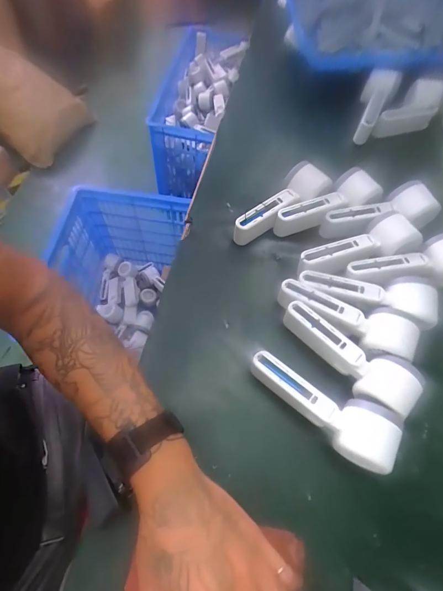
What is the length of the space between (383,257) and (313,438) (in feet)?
0.783

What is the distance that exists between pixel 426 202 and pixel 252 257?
250mm

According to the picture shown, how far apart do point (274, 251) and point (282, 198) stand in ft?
0.237

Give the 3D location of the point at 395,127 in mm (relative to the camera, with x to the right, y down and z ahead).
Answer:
(300, -291, 561)

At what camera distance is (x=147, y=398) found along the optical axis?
30.9 centimetres

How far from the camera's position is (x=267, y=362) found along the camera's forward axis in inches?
14.23

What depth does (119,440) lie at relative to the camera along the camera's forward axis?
280mm

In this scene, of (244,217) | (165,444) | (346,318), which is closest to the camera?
(165,444)

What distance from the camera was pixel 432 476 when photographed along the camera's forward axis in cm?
33.9

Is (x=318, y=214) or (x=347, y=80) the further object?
(x=347, y=80)

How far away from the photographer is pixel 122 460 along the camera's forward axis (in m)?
0.278

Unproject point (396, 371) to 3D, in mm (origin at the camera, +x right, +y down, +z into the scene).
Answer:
(181, 79, 337)

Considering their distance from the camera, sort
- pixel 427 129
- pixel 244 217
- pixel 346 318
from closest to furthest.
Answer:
1. pixel 346 318
2. pixel 244 217
3. pixel 427 129

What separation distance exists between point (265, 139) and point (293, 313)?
377 millimetres

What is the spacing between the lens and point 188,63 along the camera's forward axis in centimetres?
110.2

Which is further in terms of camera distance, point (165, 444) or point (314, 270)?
point (314, 270)

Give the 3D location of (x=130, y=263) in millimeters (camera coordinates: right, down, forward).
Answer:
(-304, -106, 1081)

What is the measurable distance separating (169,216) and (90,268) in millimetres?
373

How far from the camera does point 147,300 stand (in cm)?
111.6

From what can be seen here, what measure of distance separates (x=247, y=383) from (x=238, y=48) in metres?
1.092

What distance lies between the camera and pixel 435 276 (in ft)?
1.387

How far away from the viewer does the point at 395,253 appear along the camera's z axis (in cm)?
41.8
